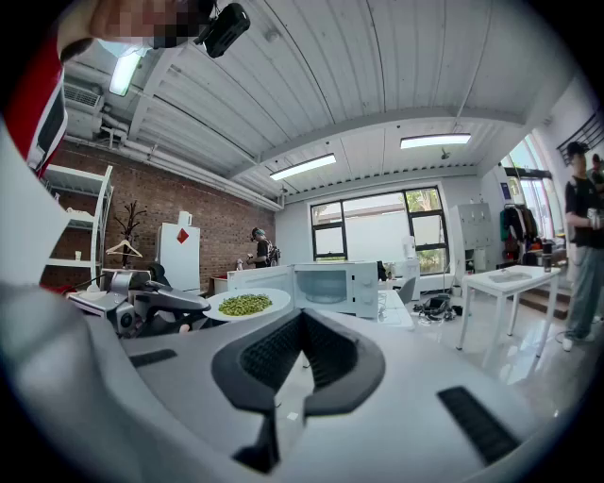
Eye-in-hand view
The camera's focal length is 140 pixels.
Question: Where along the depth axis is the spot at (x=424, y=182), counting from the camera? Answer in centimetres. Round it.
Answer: 250 centimetres

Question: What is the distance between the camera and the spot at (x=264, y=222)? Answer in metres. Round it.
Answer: 3.89 metres

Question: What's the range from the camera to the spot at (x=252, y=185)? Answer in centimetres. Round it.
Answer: 327 centimetres

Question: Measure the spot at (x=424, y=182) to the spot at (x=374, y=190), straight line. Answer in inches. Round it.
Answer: 47 inches

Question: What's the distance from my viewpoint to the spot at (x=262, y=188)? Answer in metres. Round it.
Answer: 3.46 metres

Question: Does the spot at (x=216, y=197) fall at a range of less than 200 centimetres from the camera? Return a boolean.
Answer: false

